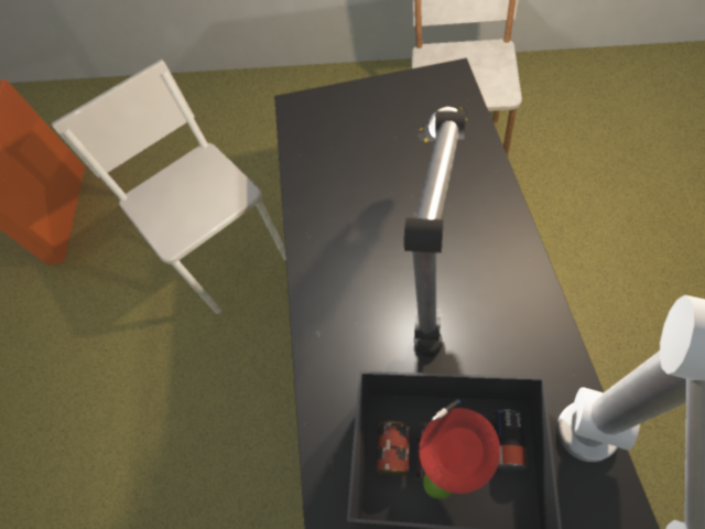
point-to-point distance the plate at (x=459, y=451)–the can at (x=392, y=449) - 6.1 in
point (x=36, y=283) depth from viewpoint - 93.0 in
the plate at (x=459, y=451) z-depth - 39.7 in
distance to point (x=66, y=401) minus distance to the can at (x=392, y=449) - 37.2 in
